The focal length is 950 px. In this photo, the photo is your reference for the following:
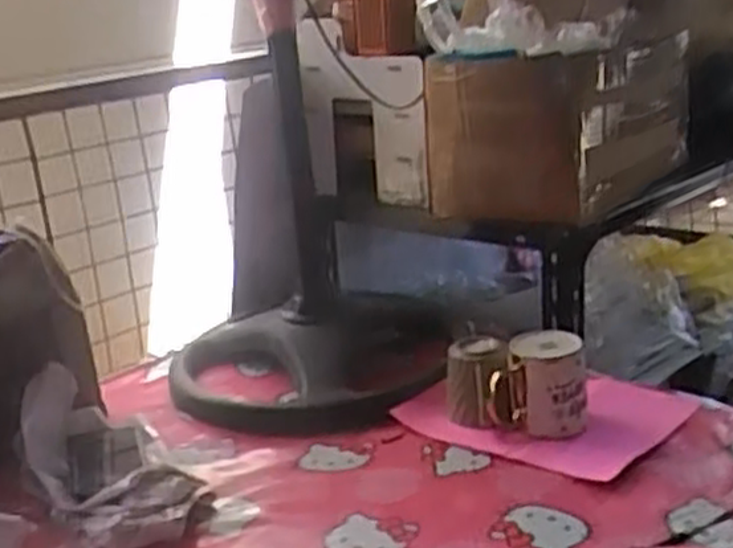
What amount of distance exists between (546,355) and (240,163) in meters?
0.639

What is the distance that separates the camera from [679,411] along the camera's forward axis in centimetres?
102.7

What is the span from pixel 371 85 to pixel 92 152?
0.404 m

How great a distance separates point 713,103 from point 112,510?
1.089m

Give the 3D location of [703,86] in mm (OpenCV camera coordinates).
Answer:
(519, -289, 1476)

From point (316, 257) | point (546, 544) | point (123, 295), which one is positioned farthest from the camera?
point (316, 257)

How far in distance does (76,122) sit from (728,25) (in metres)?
1.110

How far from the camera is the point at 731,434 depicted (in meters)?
0.979

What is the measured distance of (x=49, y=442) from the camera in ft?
3.305

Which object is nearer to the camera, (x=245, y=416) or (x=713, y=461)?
(x=713, y=461)

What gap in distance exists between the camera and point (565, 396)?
0.999 meters

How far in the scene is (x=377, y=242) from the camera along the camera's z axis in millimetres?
1558

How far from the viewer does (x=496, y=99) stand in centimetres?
118.4

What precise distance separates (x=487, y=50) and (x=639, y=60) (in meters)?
0.250

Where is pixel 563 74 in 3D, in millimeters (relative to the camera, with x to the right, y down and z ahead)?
(236, -239, 1143)

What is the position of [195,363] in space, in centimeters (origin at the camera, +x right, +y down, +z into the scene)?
(-23.0, 12.0, 128.0)

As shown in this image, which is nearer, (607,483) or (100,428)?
(607,483)

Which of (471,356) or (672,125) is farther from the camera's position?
(672,125)

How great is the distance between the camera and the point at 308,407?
3.608 feet

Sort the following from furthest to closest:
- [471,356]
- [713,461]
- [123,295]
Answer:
[123,295] > [471,356] > [713,461]

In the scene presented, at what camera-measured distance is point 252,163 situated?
146.1 cm

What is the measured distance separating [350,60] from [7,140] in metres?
0.489

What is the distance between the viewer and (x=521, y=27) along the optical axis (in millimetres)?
1177
